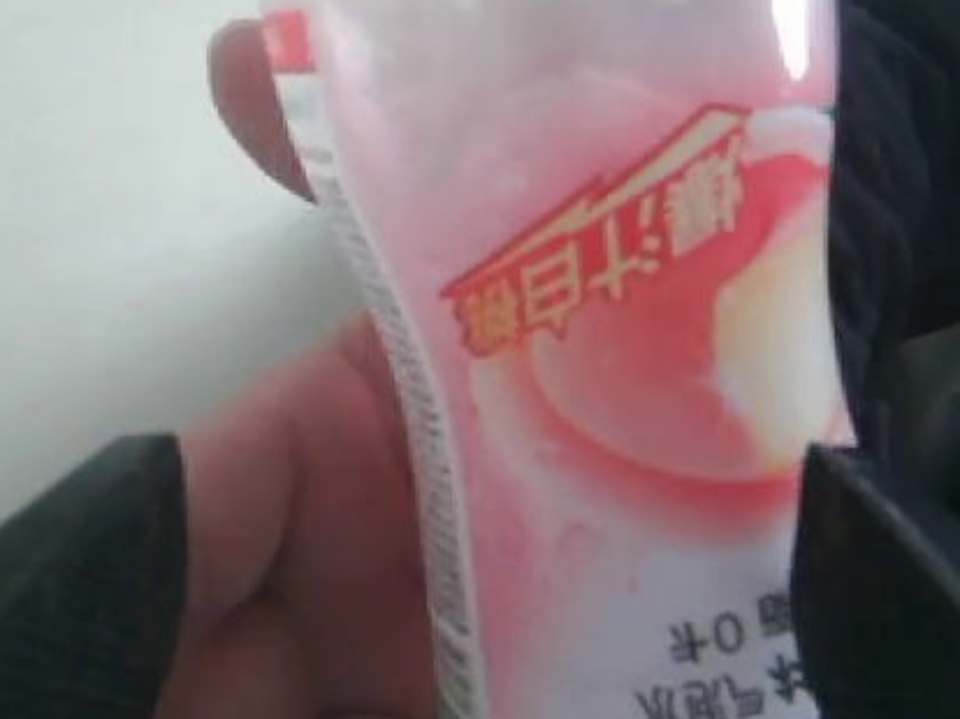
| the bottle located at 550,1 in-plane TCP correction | 0 centimetres to the right, 5 centimetres up |
